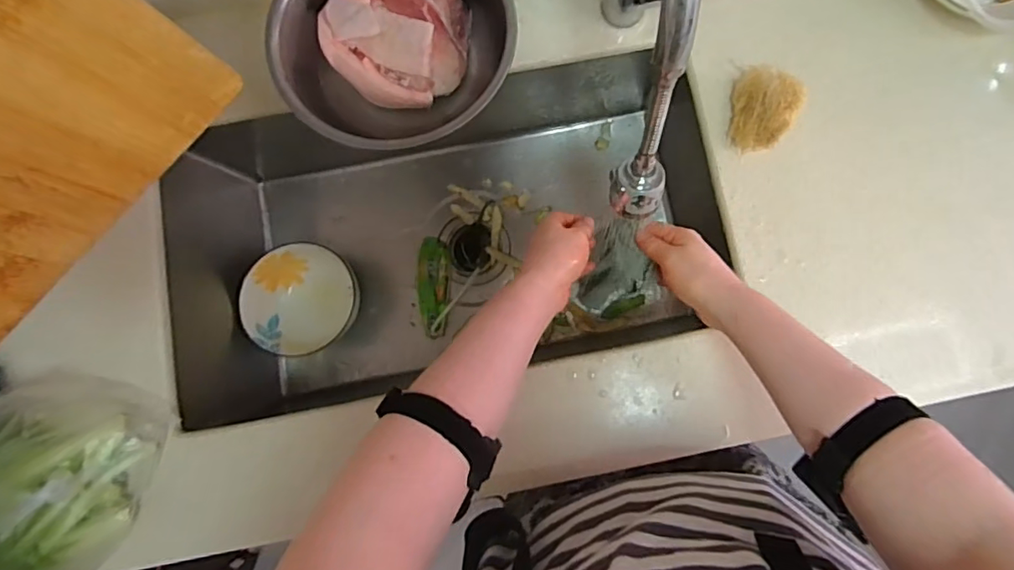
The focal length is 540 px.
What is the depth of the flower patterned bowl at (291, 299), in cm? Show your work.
Endpoints: (238, 299), (359, 299)
Real size: about 17.2 cm
Size in the image = 359 - 238 = 121 px
Distance = focal length * real size / size in the image = 540 * 17.2 / 121 = 76.8 cm
